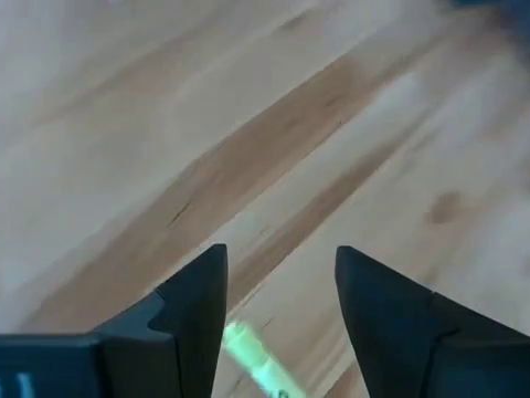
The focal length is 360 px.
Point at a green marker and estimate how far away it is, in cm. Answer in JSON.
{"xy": [244, 346], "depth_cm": 22.5}
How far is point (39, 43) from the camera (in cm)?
20.3
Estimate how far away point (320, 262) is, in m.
0.251
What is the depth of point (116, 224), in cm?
20.7
